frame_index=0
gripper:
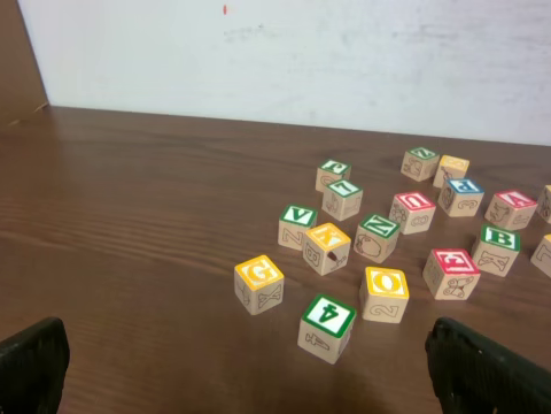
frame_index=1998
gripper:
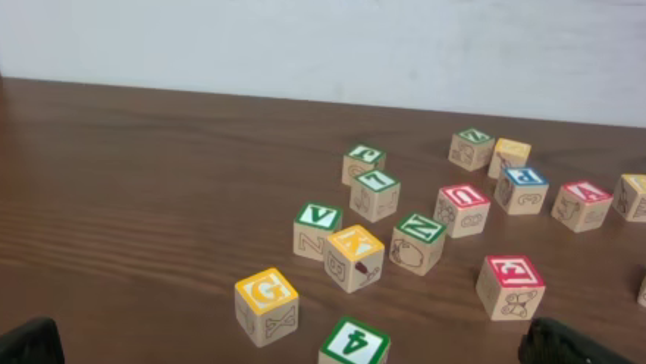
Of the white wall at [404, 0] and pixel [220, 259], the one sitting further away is the white wall at [404, 0].
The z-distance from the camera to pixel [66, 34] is 61.1 cm.
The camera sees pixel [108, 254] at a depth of 35.2 cm.
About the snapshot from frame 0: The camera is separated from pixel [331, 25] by 53.1 cm.
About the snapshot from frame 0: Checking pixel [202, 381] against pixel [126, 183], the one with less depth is pixel [202, 381].
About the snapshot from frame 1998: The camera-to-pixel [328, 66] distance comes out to 59.9 cm.
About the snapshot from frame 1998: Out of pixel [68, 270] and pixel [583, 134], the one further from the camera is pixel [583, 134].
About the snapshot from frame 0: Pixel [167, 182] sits 45.6 cm from the camera.
